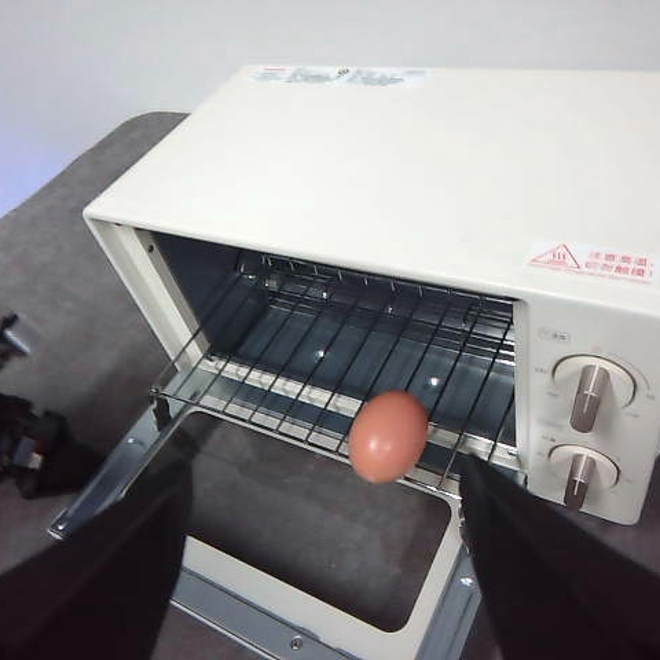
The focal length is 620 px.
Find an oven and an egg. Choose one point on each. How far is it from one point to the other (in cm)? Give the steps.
Oven: at (451, 151), depth ~ 36.9 cm
Egg: at (391, 436), depth ~ 36.9 cm
Gap in the image plane ~ 17.3 cm
Depth gap = 36.9 - 36.9 = 0.0 cm
Total distance = sqrt(gap in the image plane**2 + depth gap**2) = sqrt(17.3**2 + 0.0**2) = 17.3 cm
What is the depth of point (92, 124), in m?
1.04
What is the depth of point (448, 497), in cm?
42.1
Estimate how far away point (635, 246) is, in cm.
28.1
